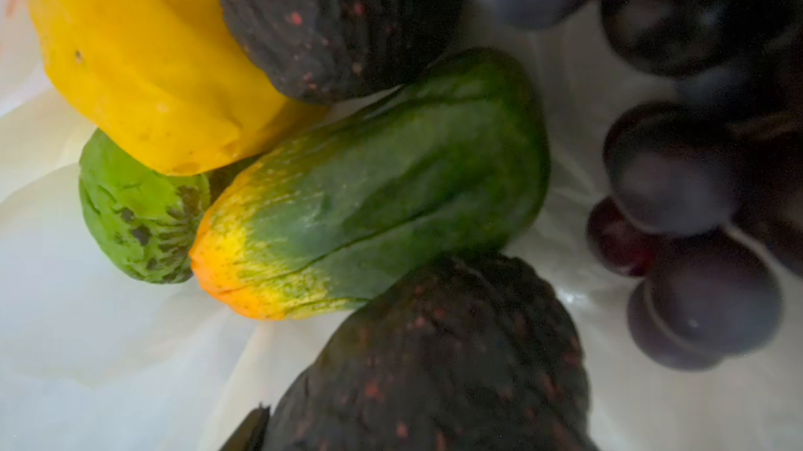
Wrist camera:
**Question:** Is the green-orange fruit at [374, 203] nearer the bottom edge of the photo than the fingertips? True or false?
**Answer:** False.

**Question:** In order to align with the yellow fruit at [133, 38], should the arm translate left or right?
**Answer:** Left, judging by the image.

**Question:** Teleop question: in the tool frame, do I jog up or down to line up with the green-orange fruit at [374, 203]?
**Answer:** Go up.

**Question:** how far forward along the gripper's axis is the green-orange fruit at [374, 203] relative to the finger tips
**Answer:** 17 mm forward.

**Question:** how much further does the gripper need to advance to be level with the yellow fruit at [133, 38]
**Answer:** 34 mm ahead.

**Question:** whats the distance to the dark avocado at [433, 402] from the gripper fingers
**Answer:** Around 39 mm to the dark avocado at [433, 402].

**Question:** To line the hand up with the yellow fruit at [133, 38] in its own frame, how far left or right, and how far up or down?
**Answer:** Move 58 mm left and 76 mm up.

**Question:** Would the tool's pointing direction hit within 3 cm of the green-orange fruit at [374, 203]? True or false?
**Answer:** False.

